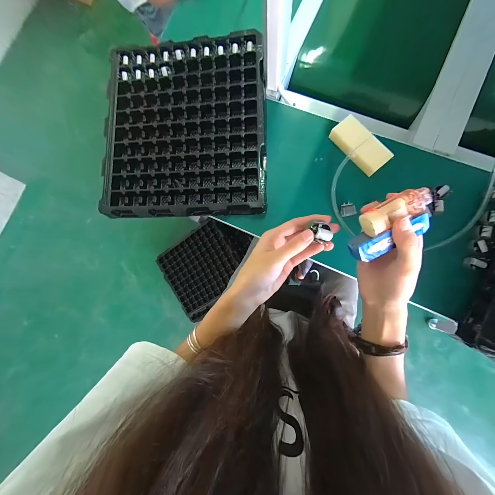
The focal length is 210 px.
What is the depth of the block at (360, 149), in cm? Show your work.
Edges: (338, 123), (382, 166)
Actual size ≈ 12.5 cm
Size in the image = sqrt((382 - 338)^2 + (166 - 123)^2) = 62 px
Depth = focal length * actual size / size in the image = 210 * 12.5 / 62 = 42.3 cm
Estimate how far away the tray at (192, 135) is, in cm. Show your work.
Edges: (181, 41), (181, 217)
Actual size ≈ 39.7 cm
Size in the image = 217 - 41 = 176 px
Depth = focal length * actual size / size in the image = 210 * 39.7 / 176 = 47.4 cm
